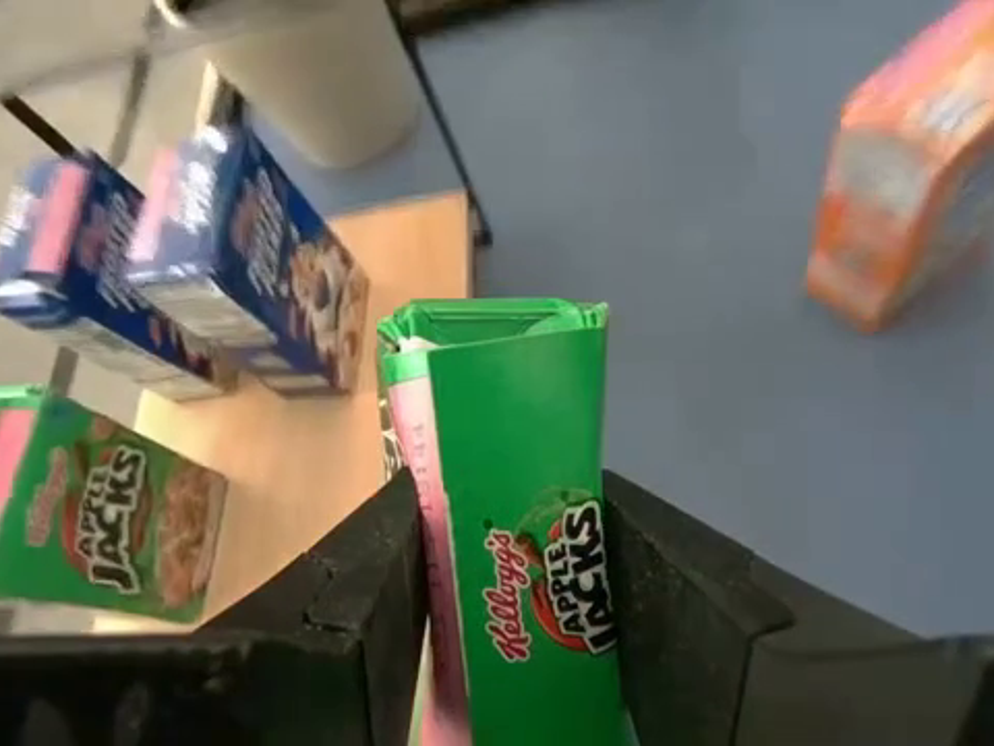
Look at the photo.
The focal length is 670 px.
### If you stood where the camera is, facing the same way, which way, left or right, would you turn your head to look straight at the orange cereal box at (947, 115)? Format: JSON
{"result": "right"}

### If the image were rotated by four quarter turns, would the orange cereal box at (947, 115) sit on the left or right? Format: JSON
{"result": "right"}

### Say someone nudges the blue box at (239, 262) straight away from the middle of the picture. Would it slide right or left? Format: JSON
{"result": "left"}

